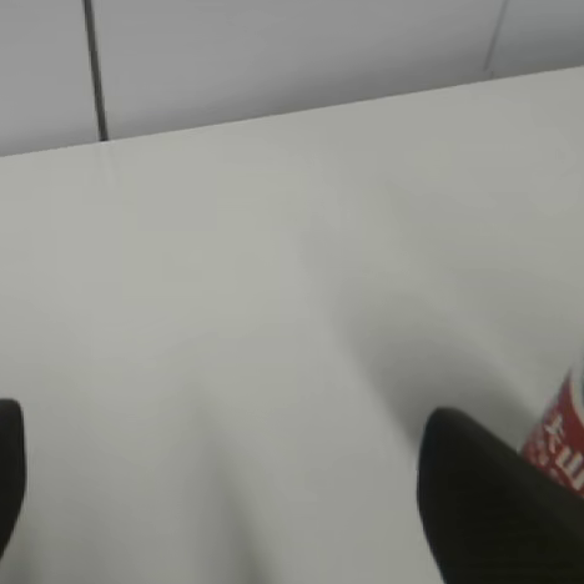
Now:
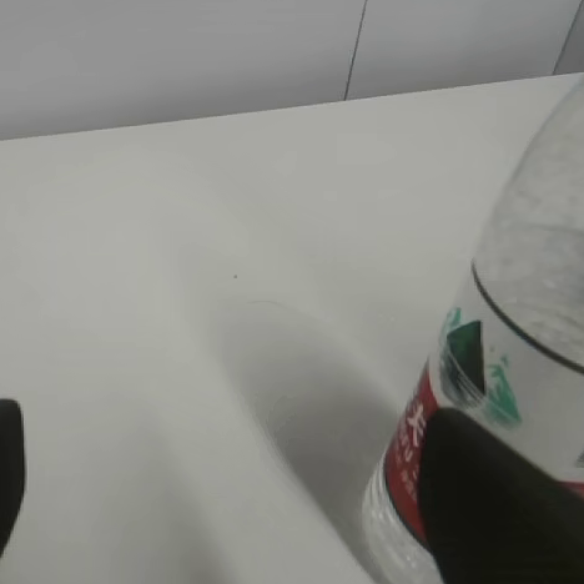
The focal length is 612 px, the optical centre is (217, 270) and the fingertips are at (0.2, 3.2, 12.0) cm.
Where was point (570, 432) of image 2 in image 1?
out of view
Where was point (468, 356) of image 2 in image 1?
out of view
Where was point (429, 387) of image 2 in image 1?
[570, 399]
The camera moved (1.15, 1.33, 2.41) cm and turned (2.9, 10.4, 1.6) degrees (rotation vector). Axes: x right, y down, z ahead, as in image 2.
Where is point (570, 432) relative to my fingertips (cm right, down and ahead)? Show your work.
Match in image 1: out of view, so can't triangulate
Estimated depth: about 14.5 cm
Right of the camera = (x - centre x) * depth / focal length = (570 - 217) * 14.5 / 612 = 8.4 cm
Down from the camera = (y - centre y) * depth / focal length = (432 - 270) * 14.5 / 612 = 3.8 cm
From the fingertips = (right, down, depth) - fingertips = (8.4, 3.8, 14.5) - (0.2, 3.2, 12.0) = (8.2, 0.6, 2.5) cm
Would the fingertips close on that exact spot? no
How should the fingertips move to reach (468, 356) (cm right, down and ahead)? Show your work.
Match in image 1: out of view, so can't triangulate
Estimated depth: about 16.1 cm
Right of the camera = (x - centre x) * depth / focal length = (468 - 217) * 16.1 / 612 = 6.6 cm
Down from the camera = (y - centre y) * depth / focal length = (356 - 270) * 16.1 / 612 = 2.3 cm
From the fingertips = (right, down, depth) - fingertips = (6.6, 2.3, 16.1) - (0.2, 3.2, 12.0) = (6.4, -0.9, 4.1) cm
Would the fingertips close on that exact spot? no
